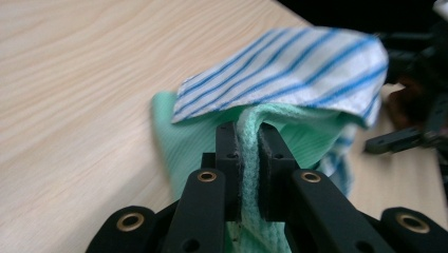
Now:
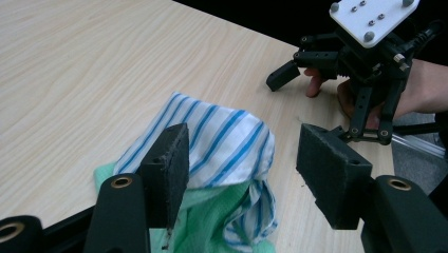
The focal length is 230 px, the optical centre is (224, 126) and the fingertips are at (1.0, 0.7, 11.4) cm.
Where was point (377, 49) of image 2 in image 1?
out of view
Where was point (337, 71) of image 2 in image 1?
[406, 74]
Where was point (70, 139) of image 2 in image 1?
[122, 72]
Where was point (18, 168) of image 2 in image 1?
[60, 87]
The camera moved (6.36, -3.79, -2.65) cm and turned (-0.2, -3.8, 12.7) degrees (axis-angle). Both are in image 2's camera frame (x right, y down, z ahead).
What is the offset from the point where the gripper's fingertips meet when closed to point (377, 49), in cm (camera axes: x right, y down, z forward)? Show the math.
Match in image 1: out of view, so can't triangulate
Estimated depth ≈ 19.8 cm
Right of the camera ≈ 13.4 cm
Down from the camera ≈ -6.8 cm
From the fingertips = (right, down, depth) - fingertips = (13.4, -6.8, 19.8) - (1.0, 0.7, 11.4) = (12.4, -7.5, 8.4) cm
Between the fingers? no
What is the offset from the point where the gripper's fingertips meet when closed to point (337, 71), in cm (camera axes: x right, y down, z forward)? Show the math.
Match in image 1: (406, 74)
Lens distortion: small
Corrected for the turn = (406, 74) rotated by (0.2, 3.8, -12.7) degrees = (415, 28)
Disparity in x = 415 - 337 = 78 px
Pixels from centre = 415 - 224 = 191 px
Depth = (focal length * move right - pixels from centre * move ahead) / disparity = (230 * 6.36 - 191 * (-2.65)) / 78 = (1462.8 - (-506.15)) / 78 = 1968.95 / 78 = 25.2 cm
Right of the camera ≈ 12.6 cm
Down from the camera ≈ -6.2 cm
From the fingertips = (right, down, depth) - fingertips = (12.6, -6.2, 25.2) - (1.0, 0.7, 11.4) = (11.6, -6.9, 13.8) cm
Between the fingers? no
